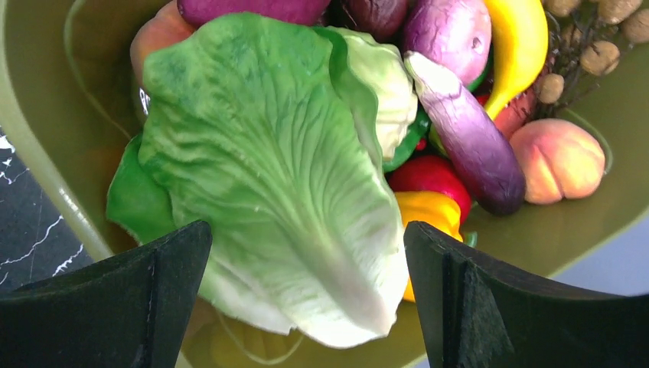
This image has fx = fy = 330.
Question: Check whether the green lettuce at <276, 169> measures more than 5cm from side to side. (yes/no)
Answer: yes

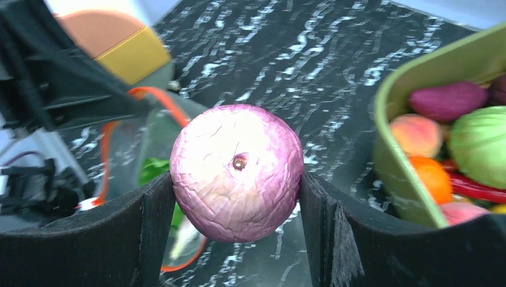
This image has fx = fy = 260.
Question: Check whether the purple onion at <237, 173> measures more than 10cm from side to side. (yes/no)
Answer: no

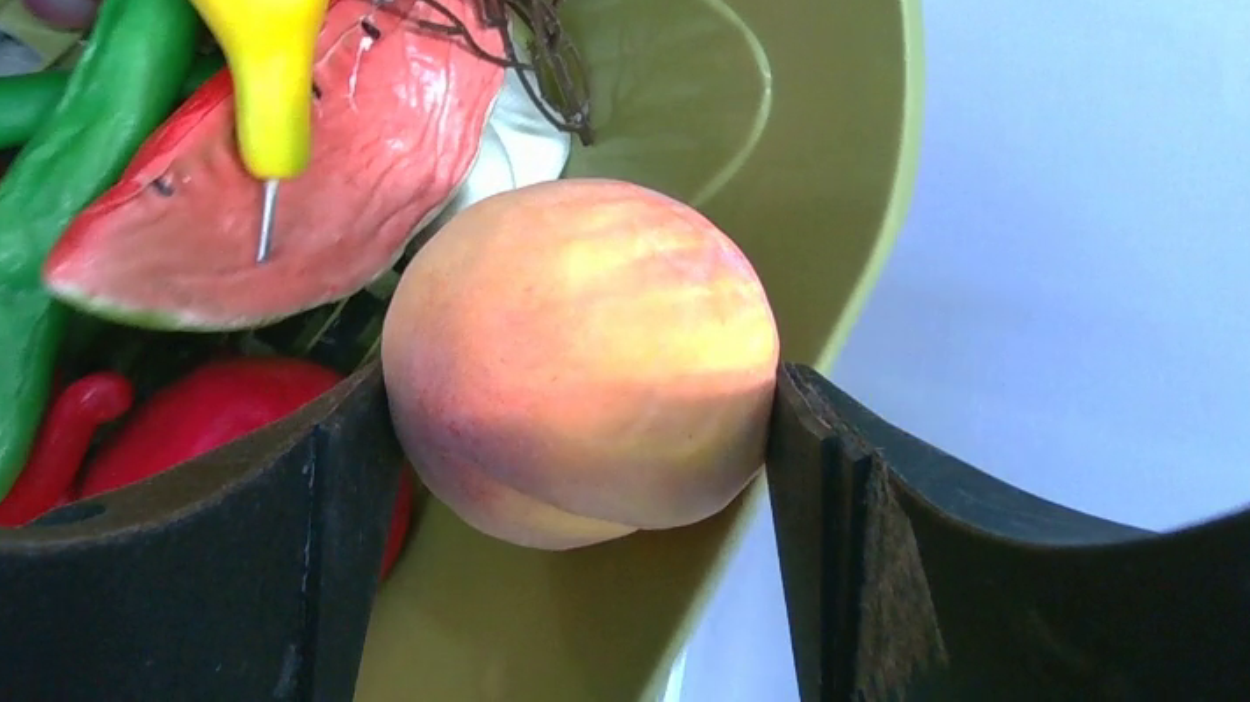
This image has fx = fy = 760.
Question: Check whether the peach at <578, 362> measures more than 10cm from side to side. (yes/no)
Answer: no

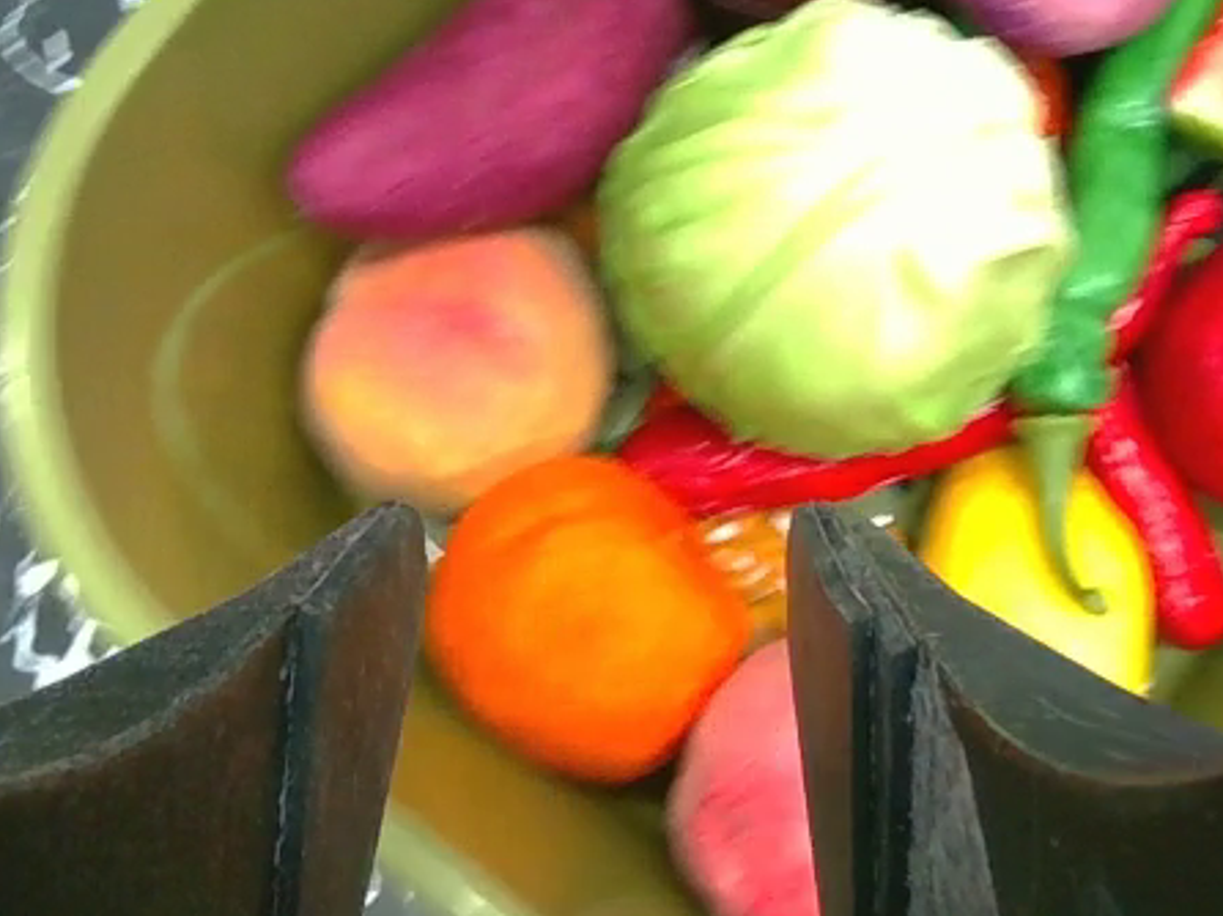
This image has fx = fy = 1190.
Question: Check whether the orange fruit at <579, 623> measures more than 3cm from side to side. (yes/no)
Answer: yes

